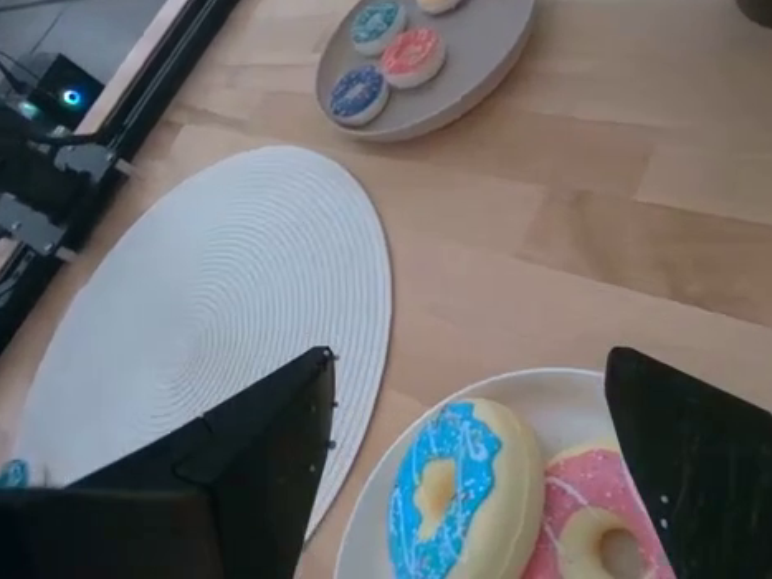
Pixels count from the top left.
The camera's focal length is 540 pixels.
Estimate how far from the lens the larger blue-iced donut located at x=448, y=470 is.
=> 21.8 centimeters.
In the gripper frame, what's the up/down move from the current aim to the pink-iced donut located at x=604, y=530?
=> Down by 10.4 centimeters.
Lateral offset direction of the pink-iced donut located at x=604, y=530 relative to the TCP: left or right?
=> Right.
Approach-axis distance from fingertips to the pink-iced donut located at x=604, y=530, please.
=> 6.1 centimeters.
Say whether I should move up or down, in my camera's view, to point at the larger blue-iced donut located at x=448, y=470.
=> Down.
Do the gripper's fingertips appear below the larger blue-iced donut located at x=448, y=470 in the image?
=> No.
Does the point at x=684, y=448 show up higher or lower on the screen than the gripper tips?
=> Lower.
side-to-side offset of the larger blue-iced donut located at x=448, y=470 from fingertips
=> Left by 0.5 centimeters.
